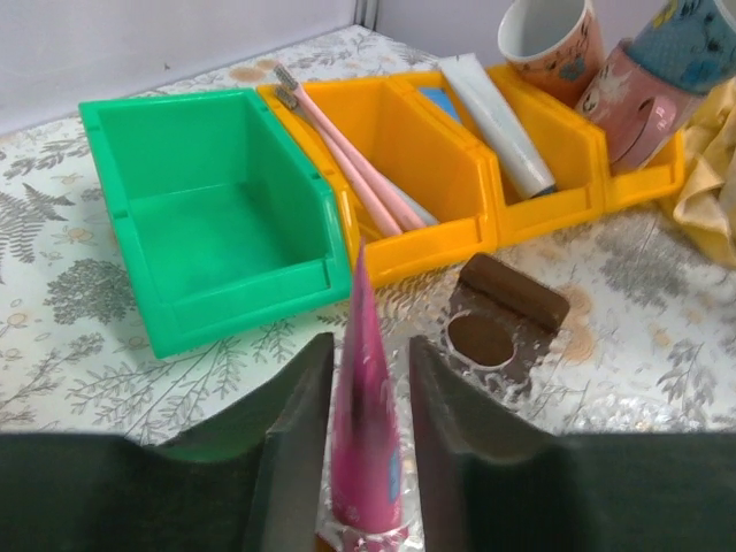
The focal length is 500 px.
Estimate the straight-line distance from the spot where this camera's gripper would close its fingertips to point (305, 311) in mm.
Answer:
155

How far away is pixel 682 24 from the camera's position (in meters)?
0.35

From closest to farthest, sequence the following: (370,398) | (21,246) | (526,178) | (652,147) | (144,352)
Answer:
(370,398), (144,352), (21,246), (652,147), (526,178)

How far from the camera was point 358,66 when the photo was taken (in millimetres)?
633

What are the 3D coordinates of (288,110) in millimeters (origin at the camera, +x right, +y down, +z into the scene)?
(-60, -124, 372)

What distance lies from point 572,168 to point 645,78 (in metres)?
0.09

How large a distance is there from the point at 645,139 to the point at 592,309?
138 millimetres

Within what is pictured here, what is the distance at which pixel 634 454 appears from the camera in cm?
3.3

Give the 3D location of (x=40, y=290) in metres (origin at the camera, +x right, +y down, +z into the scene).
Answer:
(-0.207, 0.009, 0.314)

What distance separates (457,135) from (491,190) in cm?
5.1

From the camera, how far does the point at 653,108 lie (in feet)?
1.21

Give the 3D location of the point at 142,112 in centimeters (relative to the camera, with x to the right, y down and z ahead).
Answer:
(-15.4, -11.2, 33.9)

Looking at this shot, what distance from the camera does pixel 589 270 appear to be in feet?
1.31

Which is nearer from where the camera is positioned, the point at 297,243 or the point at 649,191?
the point at 297,243

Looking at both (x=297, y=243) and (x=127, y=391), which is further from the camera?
(x=297, y=243)

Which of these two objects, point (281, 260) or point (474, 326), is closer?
point (474, 326)

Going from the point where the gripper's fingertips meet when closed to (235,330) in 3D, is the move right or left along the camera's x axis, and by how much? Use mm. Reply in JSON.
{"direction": "left", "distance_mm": 76}

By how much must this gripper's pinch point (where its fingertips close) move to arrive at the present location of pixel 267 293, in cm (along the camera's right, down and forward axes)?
(-5.9, -1.0, 13.7)

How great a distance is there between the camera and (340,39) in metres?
0.69

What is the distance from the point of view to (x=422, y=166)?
398 mm

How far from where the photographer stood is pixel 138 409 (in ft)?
0.87

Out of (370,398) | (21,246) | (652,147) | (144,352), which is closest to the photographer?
(370,398)

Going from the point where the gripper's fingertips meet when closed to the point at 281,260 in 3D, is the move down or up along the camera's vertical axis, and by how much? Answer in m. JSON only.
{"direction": "up", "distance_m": 0.031}

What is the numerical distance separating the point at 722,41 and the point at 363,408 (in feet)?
1.24

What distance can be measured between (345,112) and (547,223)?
19.1 centimetres

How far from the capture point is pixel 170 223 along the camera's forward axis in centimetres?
37.0

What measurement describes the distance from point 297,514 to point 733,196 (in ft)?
1.67
